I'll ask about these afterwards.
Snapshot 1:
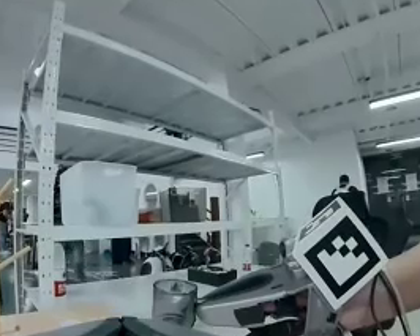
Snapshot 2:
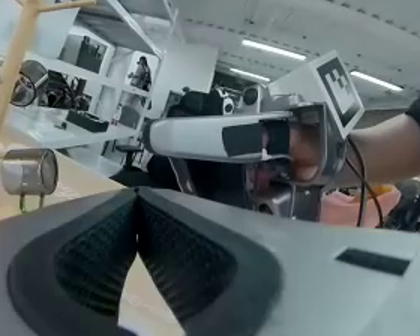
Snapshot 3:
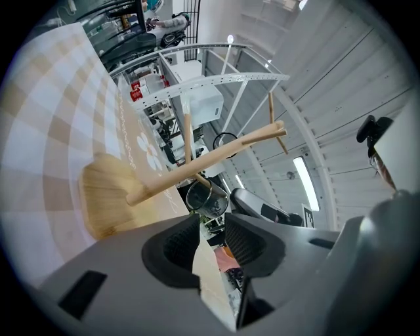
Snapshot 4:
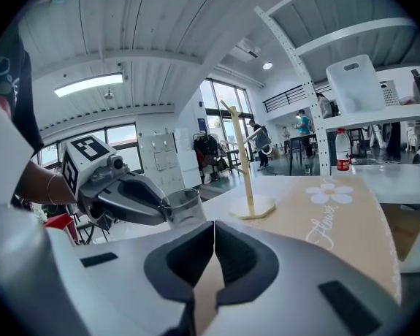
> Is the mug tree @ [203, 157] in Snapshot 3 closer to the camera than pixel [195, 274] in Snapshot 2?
no
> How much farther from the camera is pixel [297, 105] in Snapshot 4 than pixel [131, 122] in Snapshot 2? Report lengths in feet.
5.8
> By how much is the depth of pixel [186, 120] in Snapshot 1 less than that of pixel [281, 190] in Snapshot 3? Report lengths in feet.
1.9
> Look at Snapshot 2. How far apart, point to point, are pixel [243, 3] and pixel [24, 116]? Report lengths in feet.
11.2
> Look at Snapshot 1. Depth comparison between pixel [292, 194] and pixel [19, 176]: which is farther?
pixel [292, 194]
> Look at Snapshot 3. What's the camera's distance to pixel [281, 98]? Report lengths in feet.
4.3
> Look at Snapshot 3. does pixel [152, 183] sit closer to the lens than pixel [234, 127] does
yes
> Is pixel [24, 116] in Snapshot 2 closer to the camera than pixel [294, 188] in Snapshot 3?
yes
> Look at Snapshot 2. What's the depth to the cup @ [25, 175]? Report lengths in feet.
0.6
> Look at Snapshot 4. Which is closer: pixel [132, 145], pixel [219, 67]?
pixel [132, 145]
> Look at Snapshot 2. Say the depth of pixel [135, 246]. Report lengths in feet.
0.4
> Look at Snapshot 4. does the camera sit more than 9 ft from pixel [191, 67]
no
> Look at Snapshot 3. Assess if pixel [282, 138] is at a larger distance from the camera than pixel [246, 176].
no
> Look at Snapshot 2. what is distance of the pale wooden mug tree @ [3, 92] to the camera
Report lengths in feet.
0.5
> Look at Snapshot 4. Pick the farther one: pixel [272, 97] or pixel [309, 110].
pixel [272, 97]
